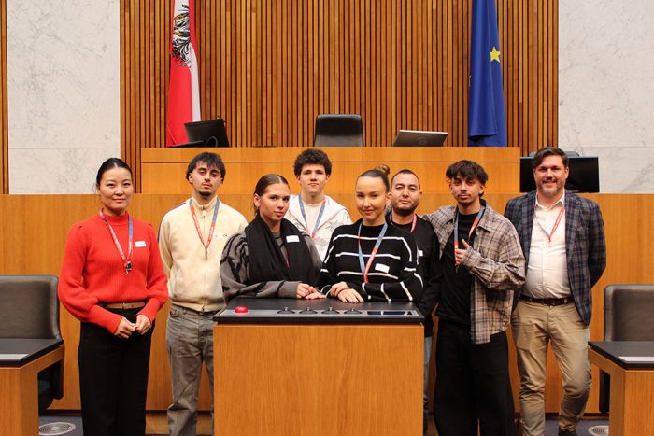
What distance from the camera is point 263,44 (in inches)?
239

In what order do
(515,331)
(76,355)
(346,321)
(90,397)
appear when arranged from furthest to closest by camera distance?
(76,355)
(515,331)
(90,397)
(346,321)

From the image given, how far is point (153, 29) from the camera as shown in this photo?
6023mm

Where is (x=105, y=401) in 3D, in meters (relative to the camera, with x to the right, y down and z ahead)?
(-0.94, 0.78, 2.44)

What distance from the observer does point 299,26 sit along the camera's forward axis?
610 cm

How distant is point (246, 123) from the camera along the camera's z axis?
6.12 meters

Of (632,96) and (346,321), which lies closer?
(346,321)

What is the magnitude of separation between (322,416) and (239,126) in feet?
15.2

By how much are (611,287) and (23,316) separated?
9.49 feet

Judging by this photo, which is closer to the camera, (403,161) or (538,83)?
(403,161)

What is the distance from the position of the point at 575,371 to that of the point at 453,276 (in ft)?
2.69

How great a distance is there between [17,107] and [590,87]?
582 cm

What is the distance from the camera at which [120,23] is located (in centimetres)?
597

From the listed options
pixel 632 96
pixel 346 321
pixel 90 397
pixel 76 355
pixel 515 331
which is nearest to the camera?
pixel 346 321

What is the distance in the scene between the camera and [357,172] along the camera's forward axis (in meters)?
3.83

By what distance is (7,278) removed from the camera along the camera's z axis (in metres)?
2.89

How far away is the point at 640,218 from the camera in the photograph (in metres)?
3.42

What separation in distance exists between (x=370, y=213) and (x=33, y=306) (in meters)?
1.77

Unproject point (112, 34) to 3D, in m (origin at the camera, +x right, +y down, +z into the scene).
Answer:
(-2.20, -1.89, 5.94)

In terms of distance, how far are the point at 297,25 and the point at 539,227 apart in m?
4.04

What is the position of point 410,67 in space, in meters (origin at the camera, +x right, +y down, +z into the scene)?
(0.88, -1.58, 6.07)

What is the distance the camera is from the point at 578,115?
585 cm

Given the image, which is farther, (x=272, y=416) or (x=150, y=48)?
(x=150, y=48)
